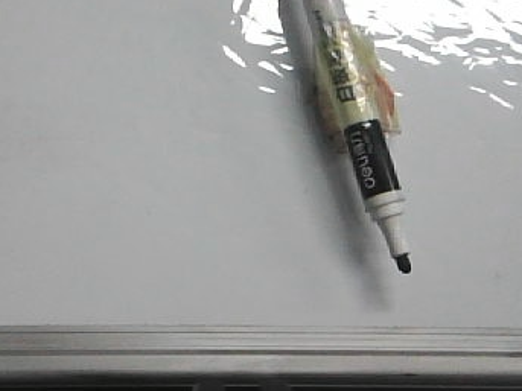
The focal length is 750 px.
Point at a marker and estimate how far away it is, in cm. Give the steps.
Pixel: (344, 84)
Opposite edges: (334, 108), (373, 96)
Apparent span = √((373 − 334)² + (108 − 96)²) = 41 px
Real span ≈ 1.5 cm
Depth = focal length × real span / apparent span = 750 × 1.5 / 41 = 27.4 cm
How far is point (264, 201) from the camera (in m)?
0.295
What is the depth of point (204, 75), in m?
0.306
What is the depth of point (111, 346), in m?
0.272
